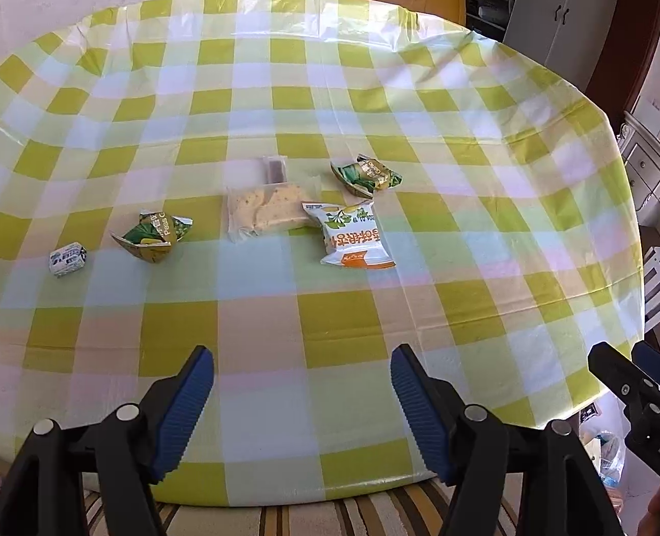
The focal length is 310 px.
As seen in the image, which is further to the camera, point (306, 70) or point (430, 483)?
point (306, 70)

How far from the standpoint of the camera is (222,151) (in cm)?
31.4

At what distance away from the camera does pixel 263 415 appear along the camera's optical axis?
0.564 feet

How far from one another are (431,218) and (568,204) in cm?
23.5

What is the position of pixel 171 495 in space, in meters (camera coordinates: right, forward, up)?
(-0.090, 0.131, -0.135)

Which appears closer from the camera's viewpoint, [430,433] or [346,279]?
[430,433]

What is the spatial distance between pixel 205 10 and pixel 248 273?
0.464 metres

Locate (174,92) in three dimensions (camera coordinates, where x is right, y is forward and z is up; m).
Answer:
(-0.218, 0.359, 0.255)

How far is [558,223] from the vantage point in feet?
1.100

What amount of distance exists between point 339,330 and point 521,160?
1.243ft

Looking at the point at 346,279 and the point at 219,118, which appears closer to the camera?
the point at 346,279

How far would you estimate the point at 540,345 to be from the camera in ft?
0.754

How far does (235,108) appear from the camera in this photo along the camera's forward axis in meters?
0.365

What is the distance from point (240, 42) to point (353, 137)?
258 mm

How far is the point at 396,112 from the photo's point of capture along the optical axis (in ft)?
1.337

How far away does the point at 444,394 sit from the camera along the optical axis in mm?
84

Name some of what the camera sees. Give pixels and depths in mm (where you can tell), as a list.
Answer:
- clear cracker bag (269, 210)
- small dark bar (274, 168): 288 mm
- white-orange packet (353, 234): 233 mm
- small white candy (67, 259): 191 mm
- green checked cloth (302, 331): 209 mm

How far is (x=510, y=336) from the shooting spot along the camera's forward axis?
0.231 m
